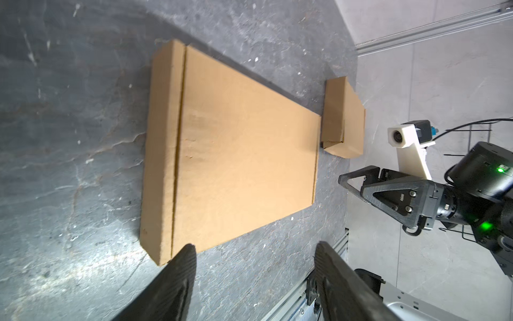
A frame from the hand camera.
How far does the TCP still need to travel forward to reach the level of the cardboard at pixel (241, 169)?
103 mm
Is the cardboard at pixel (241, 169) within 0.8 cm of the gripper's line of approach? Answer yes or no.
no
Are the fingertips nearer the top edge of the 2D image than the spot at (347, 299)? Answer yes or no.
yes
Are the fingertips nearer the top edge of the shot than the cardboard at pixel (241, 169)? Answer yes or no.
no
